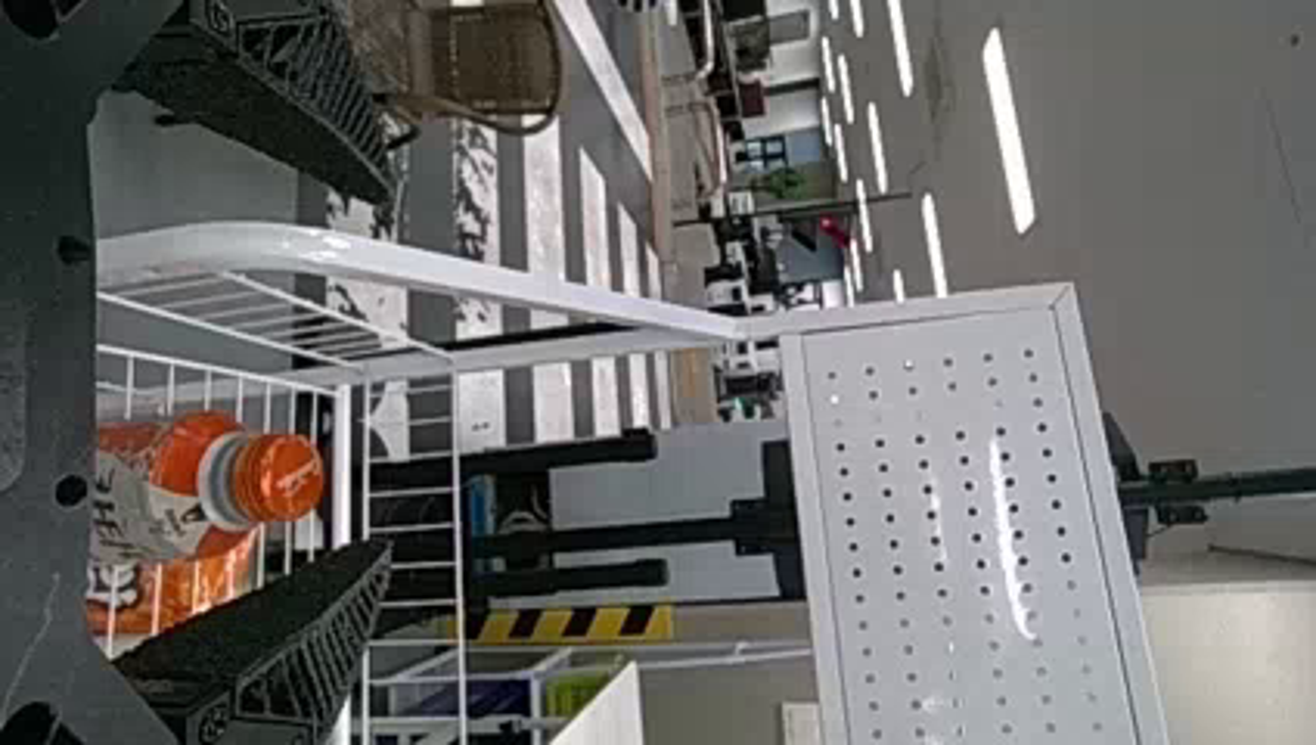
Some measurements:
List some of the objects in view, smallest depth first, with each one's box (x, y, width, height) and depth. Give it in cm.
orange bottle: [90, 413, 236, 152]; 27.1 cm
white perforated metal panel: [785, 307, 379, 438]; 41.1 cm
white wire basket: [96, 224, 1068, 521]; 41.3 cm

